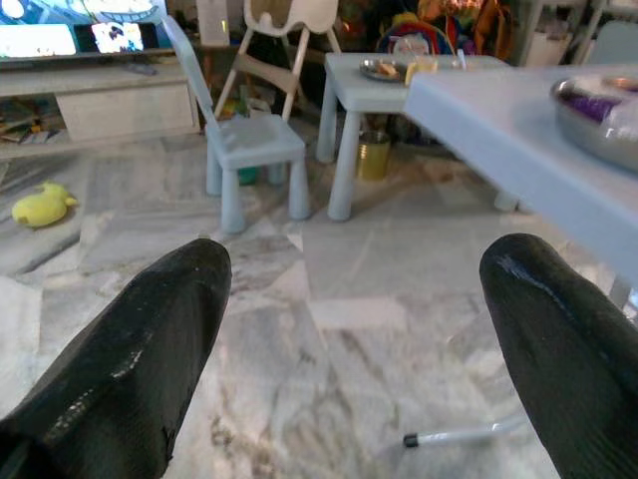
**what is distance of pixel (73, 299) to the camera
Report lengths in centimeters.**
Approximately 113.1 cm.

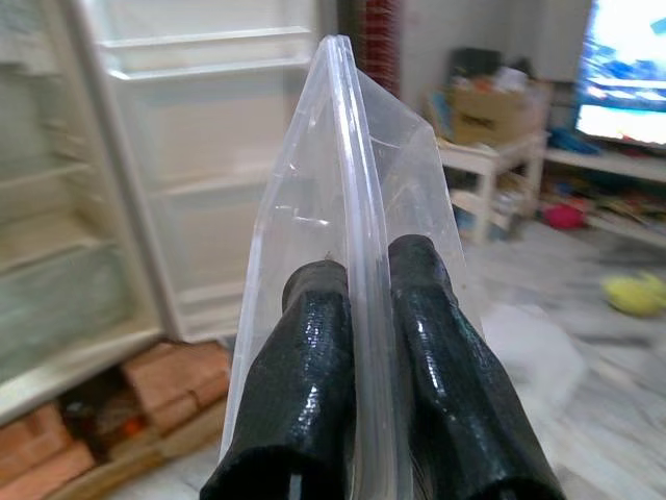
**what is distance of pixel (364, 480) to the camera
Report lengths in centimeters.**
Approximately 6.8 cm.

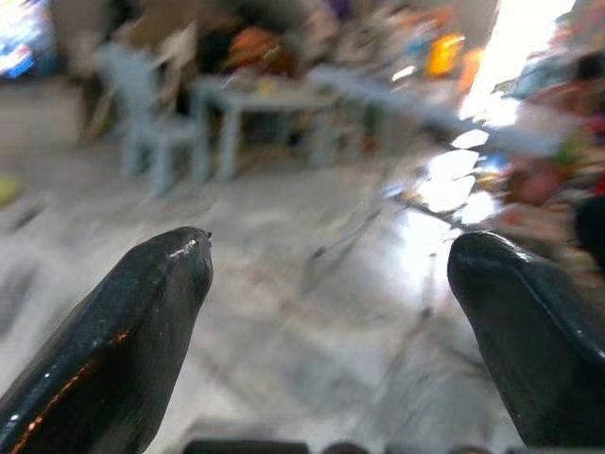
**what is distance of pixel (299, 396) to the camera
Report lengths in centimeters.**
Approximately 101.6 cm.

